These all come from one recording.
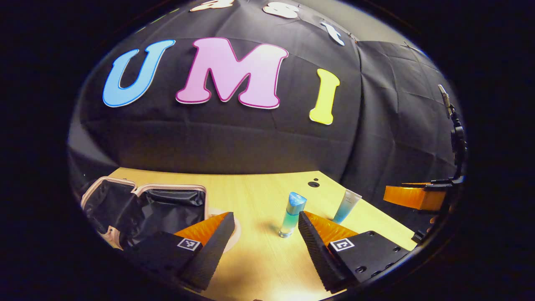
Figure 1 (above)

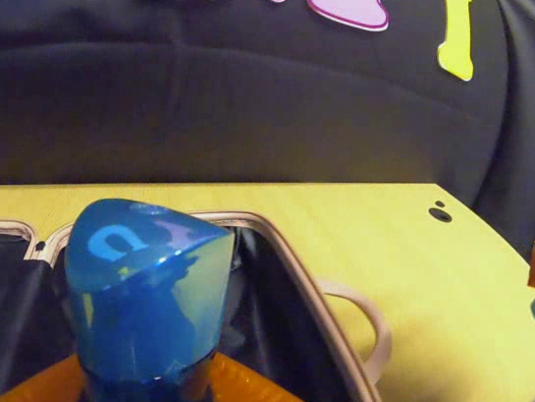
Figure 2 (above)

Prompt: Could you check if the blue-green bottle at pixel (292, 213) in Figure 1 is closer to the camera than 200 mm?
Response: No

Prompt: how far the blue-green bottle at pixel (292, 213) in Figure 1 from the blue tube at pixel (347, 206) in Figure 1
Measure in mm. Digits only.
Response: 168

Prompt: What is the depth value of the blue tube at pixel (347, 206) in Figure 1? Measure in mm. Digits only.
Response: 290

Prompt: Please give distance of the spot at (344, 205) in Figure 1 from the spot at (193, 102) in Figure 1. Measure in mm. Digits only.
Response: 573

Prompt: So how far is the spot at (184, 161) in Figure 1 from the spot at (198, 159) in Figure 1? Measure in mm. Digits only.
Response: 66

